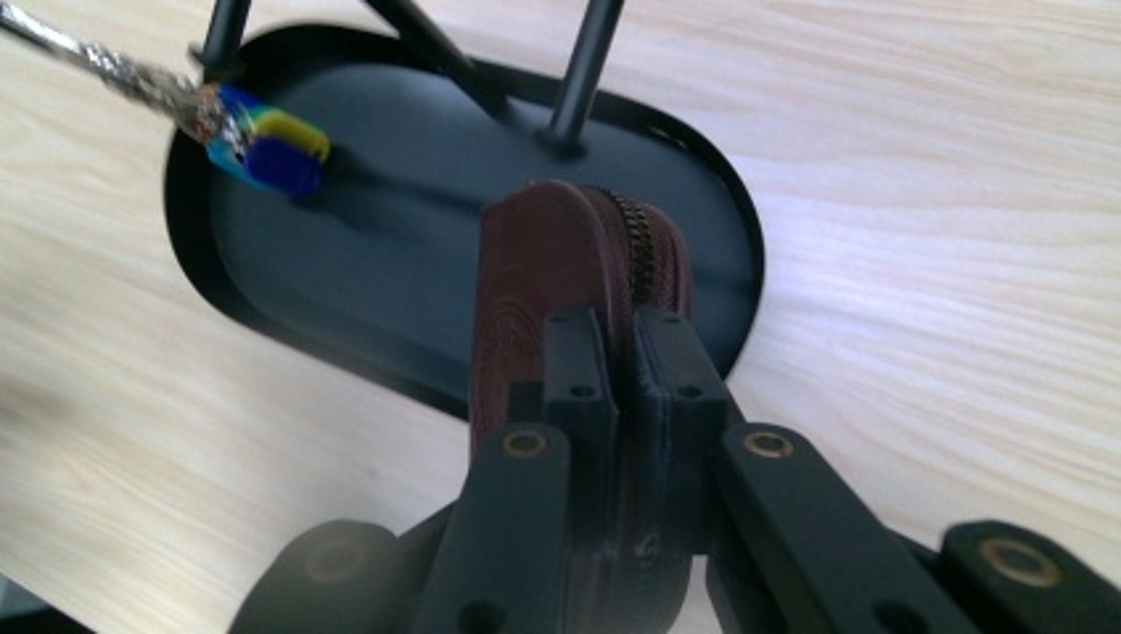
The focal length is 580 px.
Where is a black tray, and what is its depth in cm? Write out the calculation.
Pixel: (337, 270)
Endpoints: (420, 400), (504, 67)
Span in pixels = √((504 − 420)² + (400 − 67)²) = 343 px
Physical span ≈ 16.0 cm
Depth = focal length × physical span ÷ span in pixels = 580 × 16.0 ÷ 343 = 27.1 cm
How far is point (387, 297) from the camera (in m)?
0.288
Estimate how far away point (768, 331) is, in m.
0.249
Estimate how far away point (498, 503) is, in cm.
6.2
